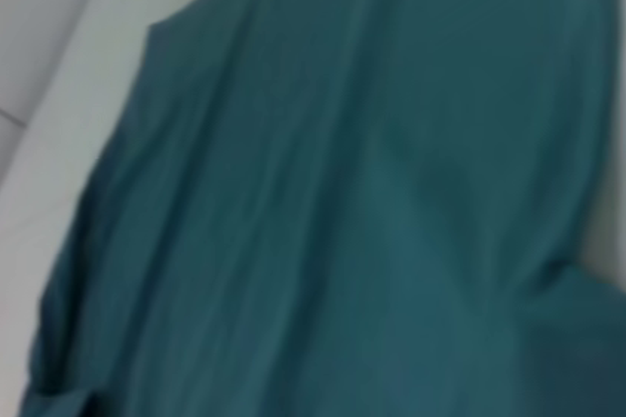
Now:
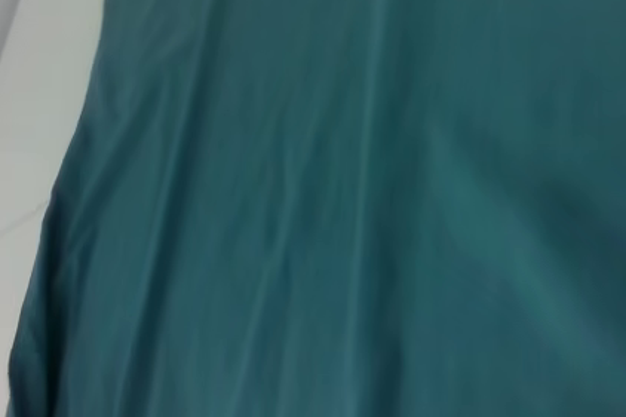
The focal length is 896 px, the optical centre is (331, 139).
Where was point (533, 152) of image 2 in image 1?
[425, 146]
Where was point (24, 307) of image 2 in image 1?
[56, 263]
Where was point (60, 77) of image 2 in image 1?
[103, 93]
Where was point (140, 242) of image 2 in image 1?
[153, 215]
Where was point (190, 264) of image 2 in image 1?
[189, 229]
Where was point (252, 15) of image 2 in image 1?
[260, 50]
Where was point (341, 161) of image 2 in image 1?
[306, 154]
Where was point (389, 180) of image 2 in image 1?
[335, 166]
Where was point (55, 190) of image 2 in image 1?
[90, 178]
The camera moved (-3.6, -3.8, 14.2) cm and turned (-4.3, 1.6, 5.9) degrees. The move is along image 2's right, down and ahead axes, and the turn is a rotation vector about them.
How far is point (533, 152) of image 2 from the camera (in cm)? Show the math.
In image 1: (425, 146)
Lens distortion: small
Corrected for the turn = (425, 146) rotated by (4.3, -1.6, -5.9) degrees = (397, 70)
Shift in x = 397 − 533 = -136 px
Pixels from centre = 397 − 331 = 66 px
Depth = (focal length × move right − pixels from centre × move ahead) ÷ shift = (896 × (-3.6) − 66 × 14.2) ÷ (-136) = (-3225.6 − 937.2) ÷ (-136) = -4162.8 ÷ (-136) = 30.6 cm
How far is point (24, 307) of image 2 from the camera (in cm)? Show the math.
In image 1: (56, 263)
Lens distortion: small
Corrected for the turn = (56, 263) rotated by (4.3, -1.6, -5.9) degrees = (42, 225)
Shift in y = 225 − 307 = -82 px
Pixels from centre = 225 − 139 = 86 px
Depth = (focal length × move down − pixels from centre × move ahead) ÷ shift = (896 × (-3.8) − 86 × 14.2) ÷ (-82) = (-3404.8 − 1221.2) ÷ (-82) = -4626 ÷ (-82) = 56.4 cm
